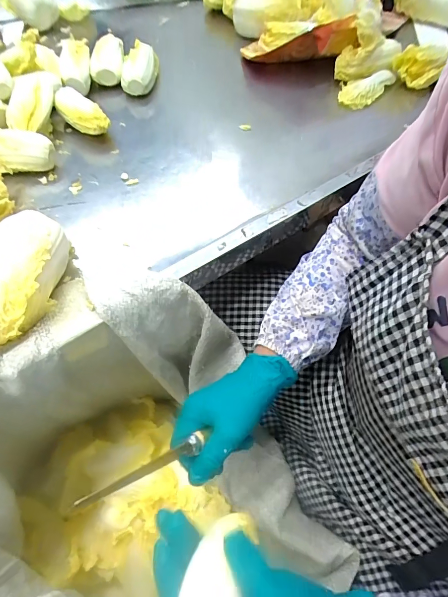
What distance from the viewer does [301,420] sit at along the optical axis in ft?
1.564

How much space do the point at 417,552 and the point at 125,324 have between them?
369 millimetres

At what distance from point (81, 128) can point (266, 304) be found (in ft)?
1.203

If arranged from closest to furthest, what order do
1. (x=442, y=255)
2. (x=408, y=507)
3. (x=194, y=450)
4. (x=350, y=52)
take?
(x=442, y=255) → (x=194, y=450) → (x=408, y=507) → (x=350, y=52)

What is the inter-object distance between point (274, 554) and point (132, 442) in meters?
0.250

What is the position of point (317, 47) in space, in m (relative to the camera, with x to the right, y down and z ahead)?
(0.154, -0.413, 0.579)

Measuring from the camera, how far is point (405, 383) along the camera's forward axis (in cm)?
24.2

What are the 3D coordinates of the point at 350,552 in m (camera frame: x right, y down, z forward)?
(0.149, 0.298, 0.415)

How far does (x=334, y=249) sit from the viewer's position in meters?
0.382

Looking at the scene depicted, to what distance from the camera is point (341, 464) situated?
15.92 inches

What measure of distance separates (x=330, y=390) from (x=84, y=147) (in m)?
0.496

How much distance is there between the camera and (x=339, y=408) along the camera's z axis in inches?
15.97

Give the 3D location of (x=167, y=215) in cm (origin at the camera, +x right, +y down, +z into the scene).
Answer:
(-7.5, -10.9, 46.3)

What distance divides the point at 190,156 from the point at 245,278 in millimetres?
190

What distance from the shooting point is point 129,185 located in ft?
1.559

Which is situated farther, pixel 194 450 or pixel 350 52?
pixel 350 52

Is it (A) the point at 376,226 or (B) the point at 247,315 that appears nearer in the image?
(A) the point at 376,226

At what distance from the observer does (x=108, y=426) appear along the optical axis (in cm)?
58.2

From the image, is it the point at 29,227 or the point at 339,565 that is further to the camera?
the point at 339,565

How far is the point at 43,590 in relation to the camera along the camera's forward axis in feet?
1.320

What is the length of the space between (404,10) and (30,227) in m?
0.835

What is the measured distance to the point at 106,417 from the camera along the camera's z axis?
0.594 metres

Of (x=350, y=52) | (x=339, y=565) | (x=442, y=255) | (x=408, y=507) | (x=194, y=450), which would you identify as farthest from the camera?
(x=350, y=52)
